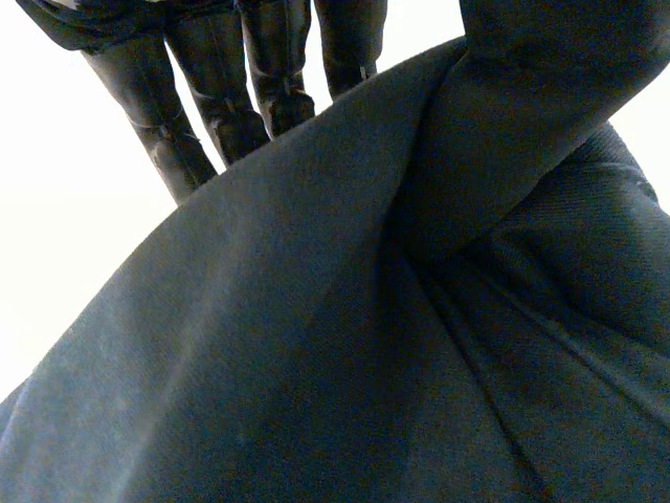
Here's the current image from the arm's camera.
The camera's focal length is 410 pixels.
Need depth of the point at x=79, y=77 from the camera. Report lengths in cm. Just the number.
57.8
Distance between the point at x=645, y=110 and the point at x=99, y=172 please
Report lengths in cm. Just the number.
84.4
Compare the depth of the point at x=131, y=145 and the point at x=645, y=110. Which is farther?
point at x=645, y=110
